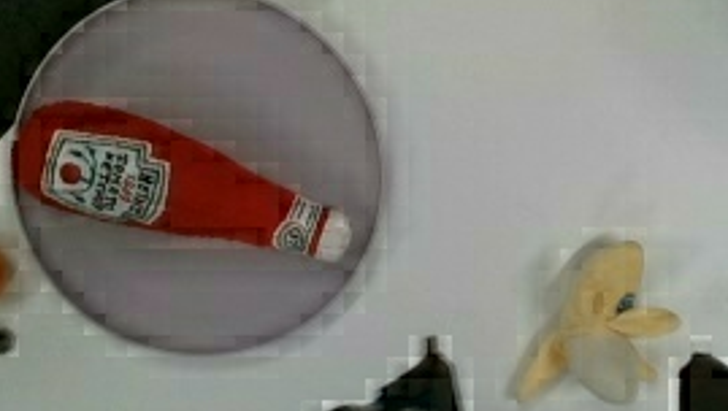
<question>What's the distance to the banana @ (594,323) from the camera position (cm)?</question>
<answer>The depth of the banana @ (594,323) is 55.6 centimetres.</answer>
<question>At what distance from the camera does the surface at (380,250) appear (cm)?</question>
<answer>The surface at (380,250) sits 57.2 centimetres from the camera.</answer>
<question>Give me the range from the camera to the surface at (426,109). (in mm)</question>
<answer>The camera sees the surface at (426,109) at a depth of 579 millimetres.</answer>
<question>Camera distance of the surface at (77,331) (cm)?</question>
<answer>The camera is separated from the surface at (77,331) by 58.0 centimetres.</answer>
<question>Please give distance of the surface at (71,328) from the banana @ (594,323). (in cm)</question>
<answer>Going straight from the surface at (71,328) to the banana @ (594,323) covers 35.6 centimetres.</answer>
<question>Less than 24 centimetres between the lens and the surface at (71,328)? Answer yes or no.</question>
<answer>No.</answer>
